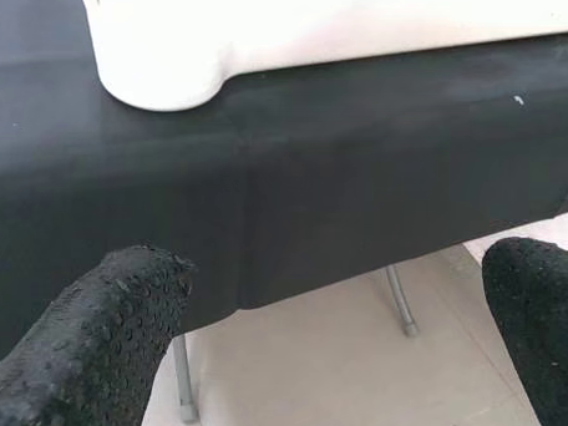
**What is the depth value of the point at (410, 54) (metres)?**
0.299 metres

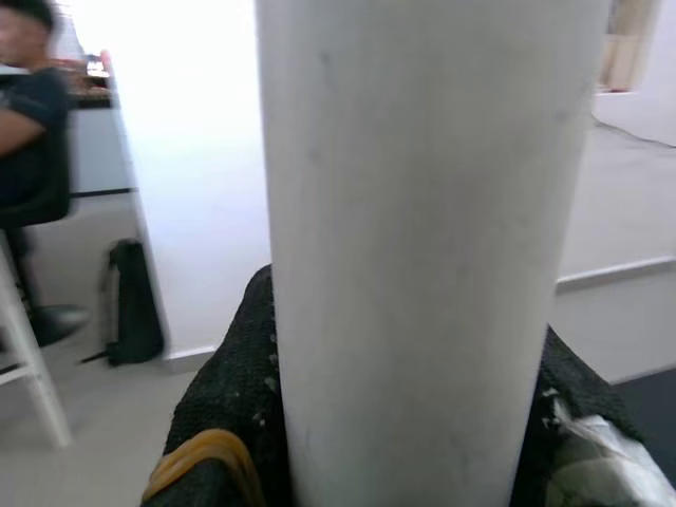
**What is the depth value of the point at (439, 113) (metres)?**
0.049 metres

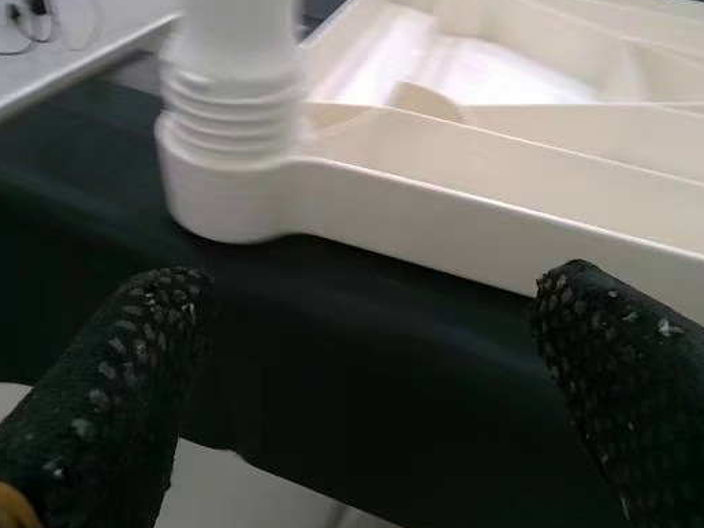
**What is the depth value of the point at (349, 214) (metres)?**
0.206 metres

